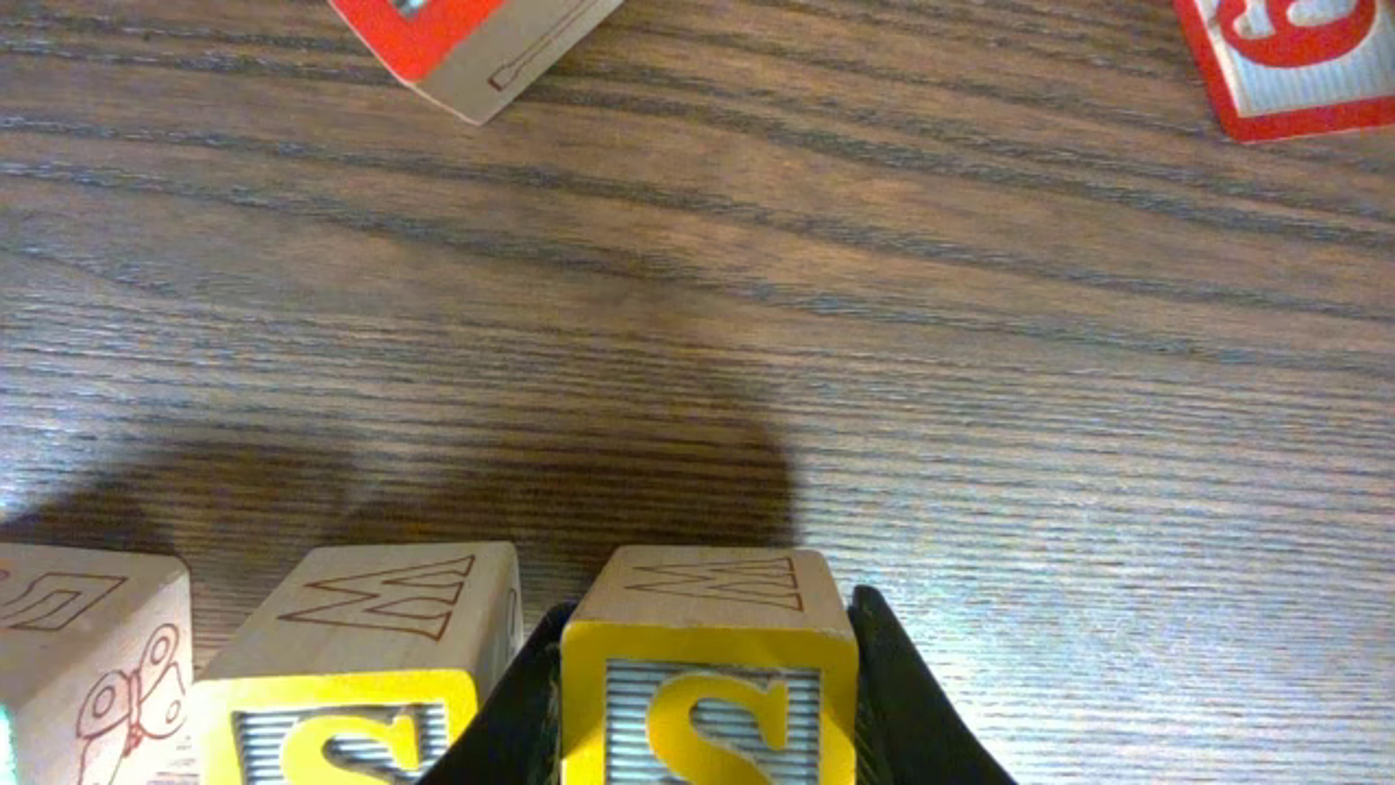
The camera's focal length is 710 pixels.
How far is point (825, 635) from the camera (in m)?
0.072
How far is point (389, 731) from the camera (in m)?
0.076
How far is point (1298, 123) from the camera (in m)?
0.098
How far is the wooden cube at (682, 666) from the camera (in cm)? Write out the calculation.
Real span ≈ 3.1 cm
Opposite edges: (563, 666), (857, 666)
Span in the image = 857 − 563 = 294 px
Depth = focal length × real span ÷ span in the image = 710 × 3.1 ÷ 294 = 7.5 cm
